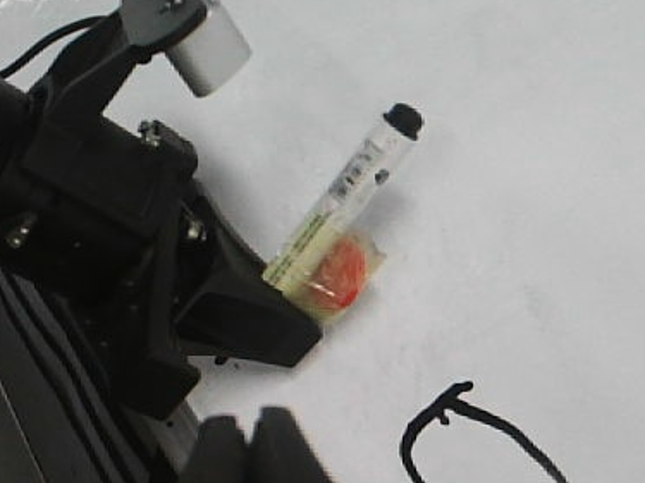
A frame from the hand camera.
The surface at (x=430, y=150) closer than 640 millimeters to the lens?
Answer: Yep
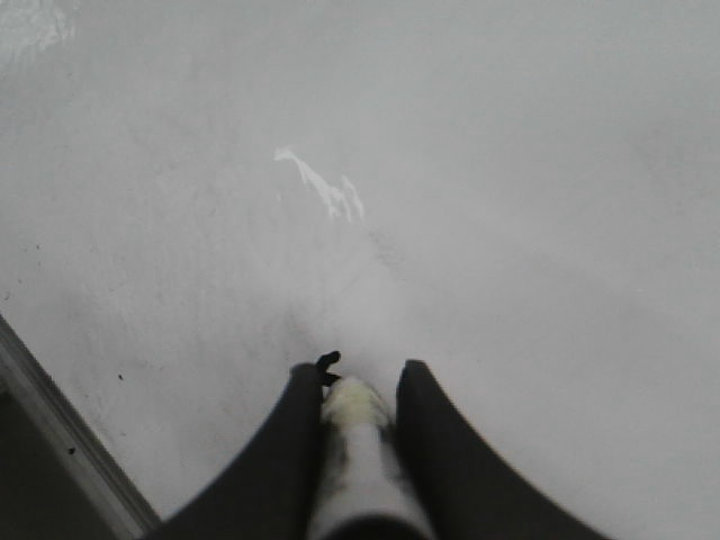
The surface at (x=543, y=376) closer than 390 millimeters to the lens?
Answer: Yep
